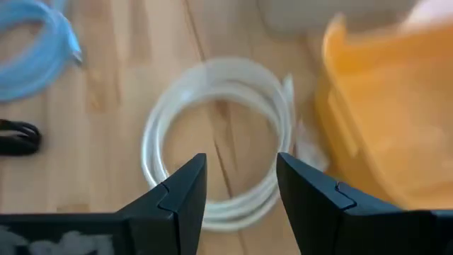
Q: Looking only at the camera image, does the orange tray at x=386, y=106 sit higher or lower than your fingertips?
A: higher
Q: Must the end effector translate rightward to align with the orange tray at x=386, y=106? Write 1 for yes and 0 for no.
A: 1
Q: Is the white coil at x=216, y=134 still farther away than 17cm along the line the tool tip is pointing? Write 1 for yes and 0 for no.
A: 0
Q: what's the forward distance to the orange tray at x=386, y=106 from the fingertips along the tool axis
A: 11.4cm
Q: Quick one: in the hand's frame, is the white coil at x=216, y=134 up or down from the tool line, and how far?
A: 3.2cm down
